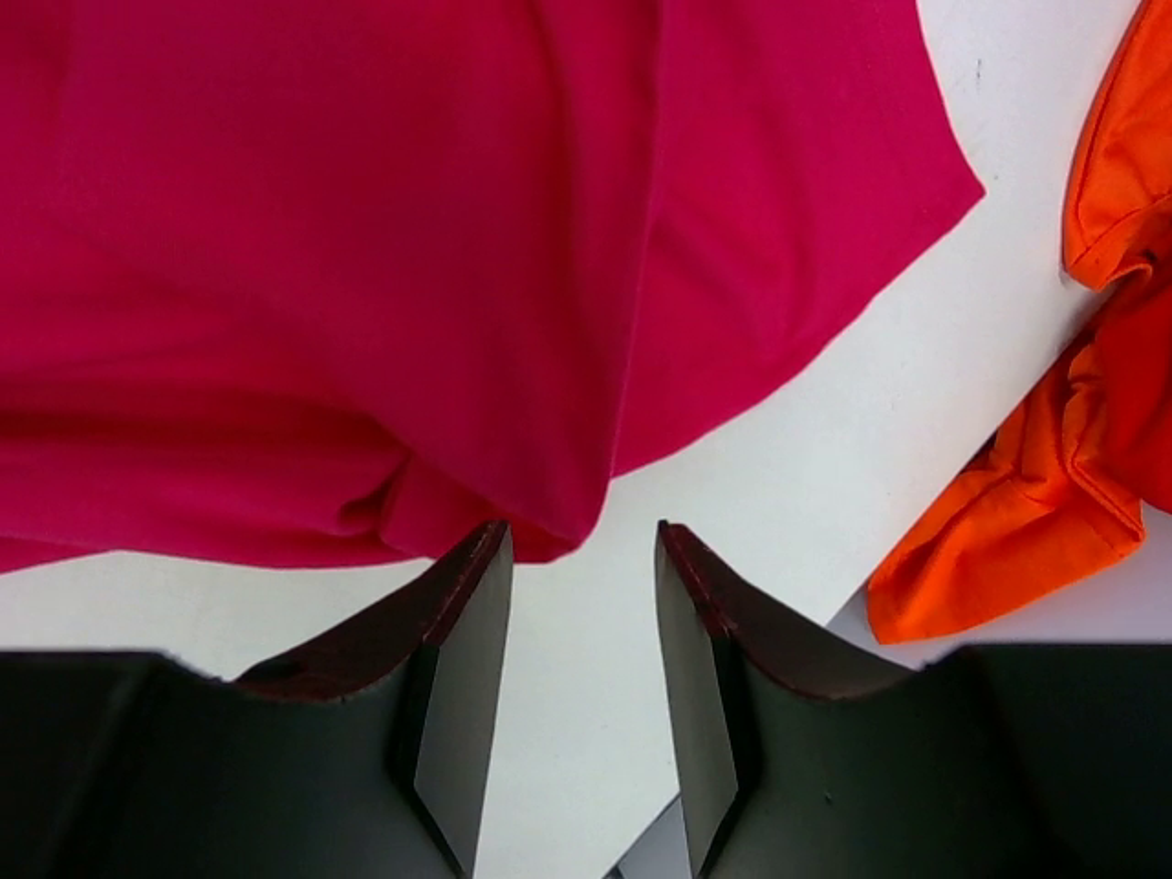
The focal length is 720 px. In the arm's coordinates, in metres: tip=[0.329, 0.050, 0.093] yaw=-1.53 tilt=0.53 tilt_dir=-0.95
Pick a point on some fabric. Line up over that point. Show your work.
Fabric: at (368, 275)
Where the gripper would land: (492, 415)
Offset right in the picture ~ -0.023 m
Offset up in the picture ~ 0.039 m
Picture right, in the arm's axes = (cos(yaw), sin(yaw)) = (cos(-1.53), sin(-1.53)) = (0.041, -0.999)
Picture up, in the arm's axes = (-sin(yaw), cos(yaw)) = (0.999, 0.041)
Move = offset right * picture right + offset up * picture up = -0.023 * (0.041, -0.999) + 0.039 * (0.999, 0.041) = (0.038, 0.025) m
New position = tip + move = (0.329, 0.050) + (0.038, 0.025) = (0.367, 0.075) m
Distance to move = sqrt(0.038**2 + 0.025**2) = 0.045 m
Lined up already (within 0.02 m)? 0.045 >= 0.02, so no
